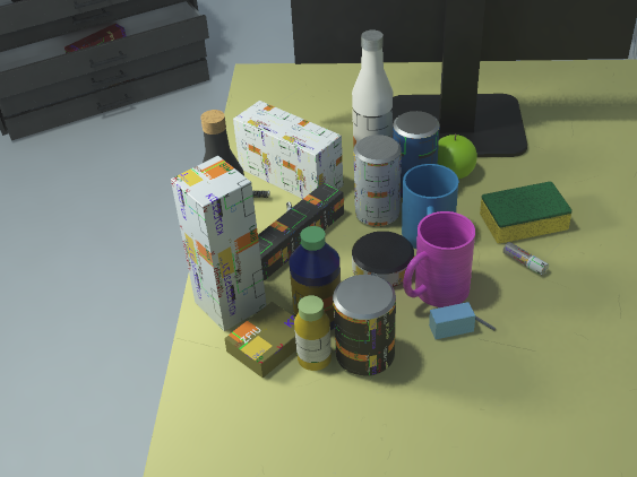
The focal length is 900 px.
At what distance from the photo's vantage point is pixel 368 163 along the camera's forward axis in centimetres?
123.5

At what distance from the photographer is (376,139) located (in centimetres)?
126.6

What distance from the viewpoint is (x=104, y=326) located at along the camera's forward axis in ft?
7.110

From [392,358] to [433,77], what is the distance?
2.185ft

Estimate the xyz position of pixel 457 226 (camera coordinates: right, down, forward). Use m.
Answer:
(0.182, -0.016, 1.178)

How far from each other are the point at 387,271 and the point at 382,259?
0.022 meters

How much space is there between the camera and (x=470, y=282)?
1189 mm

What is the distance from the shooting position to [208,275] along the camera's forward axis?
1121mm

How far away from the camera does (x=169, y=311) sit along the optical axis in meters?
2.194

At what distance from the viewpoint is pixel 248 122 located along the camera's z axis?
1.356 metres

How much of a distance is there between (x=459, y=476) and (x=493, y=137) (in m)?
0.631

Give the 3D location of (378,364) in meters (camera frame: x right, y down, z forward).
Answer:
(0.073, 0.153, 1.094)

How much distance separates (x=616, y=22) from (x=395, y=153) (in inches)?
16.09

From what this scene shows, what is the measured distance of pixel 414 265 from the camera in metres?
1.128

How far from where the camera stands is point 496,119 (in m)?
1.483

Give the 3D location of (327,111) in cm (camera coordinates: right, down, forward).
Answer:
(1.5, -21.7, 153.9)

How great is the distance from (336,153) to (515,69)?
463mm
